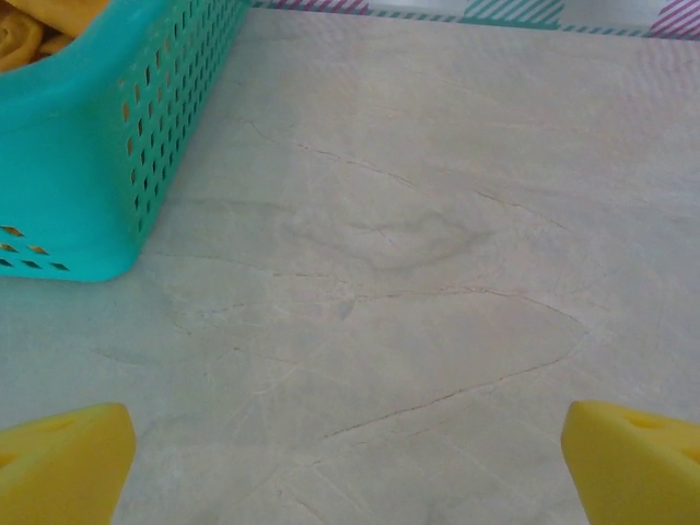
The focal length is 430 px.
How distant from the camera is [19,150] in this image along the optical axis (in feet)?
0.316

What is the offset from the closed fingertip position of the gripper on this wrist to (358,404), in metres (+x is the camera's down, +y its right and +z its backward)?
(0.015, 0.004, -0.062)

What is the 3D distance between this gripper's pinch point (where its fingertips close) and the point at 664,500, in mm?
56

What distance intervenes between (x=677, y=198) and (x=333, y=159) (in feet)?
0.632

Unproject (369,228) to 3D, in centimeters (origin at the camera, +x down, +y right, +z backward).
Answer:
(-1.7, 1.2, -20.7)

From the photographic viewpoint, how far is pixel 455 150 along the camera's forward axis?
24.9cm

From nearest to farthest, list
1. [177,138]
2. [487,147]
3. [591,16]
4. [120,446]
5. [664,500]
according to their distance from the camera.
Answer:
[664,500] → [120,446] → [177,138] → [487,147] → [591,16]

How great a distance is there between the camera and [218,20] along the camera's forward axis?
0.241 meters

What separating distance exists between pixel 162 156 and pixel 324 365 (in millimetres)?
112

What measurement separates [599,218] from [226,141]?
0.205 metres

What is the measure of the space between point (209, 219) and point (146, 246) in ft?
0.101

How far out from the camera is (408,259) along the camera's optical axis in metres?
0.197

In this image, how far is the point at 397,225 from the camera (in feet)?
0.687

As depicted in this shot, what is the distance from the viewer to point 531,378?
164 millimetres

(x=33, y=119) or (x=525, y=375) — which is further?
(x=525, y=375)

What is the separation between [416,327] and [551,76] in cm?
24.5

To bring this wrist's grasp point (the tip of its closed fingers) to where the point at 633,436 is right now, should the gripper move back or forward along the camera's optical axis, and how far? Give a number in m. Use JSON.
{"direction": "back", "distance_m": 0.021}

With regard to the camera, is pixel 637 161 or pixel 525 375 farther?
pixel 637 161

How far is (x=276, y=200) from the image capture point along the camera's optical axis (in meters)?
0.215

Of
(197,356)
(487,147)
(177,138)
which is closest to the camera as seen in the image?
(197,356)

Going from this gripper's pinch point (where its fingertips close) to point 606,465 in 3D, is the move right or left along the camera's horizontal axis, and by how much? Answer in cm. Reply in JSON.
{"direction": "right", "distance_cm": 4.8}

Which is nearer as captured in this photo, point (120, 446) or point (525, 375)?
point (120, 446)

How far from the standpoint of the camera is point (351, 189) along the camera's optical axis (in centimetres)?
22.3

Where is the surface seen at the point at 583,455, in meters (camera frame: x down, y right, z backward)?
(0.039, 0.049, -0.086)

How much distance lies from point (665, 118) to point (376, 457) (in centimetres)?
29.8

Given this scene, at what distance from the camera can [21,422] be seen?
0.143 metres

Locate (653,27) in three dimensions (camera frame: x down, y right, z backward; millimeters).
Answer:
(-217, 284, -390)
